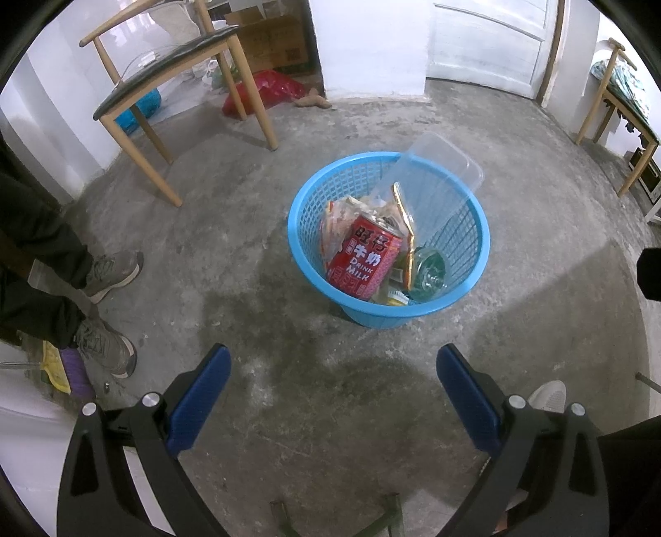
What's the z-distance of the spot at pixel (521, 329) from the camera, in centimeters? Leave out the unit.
39.2

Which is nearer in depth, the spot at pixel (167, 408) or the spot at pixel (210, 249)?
spot at pixel (167, 408)

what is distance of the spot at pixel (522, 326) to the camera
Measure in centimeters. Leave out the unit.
39.4

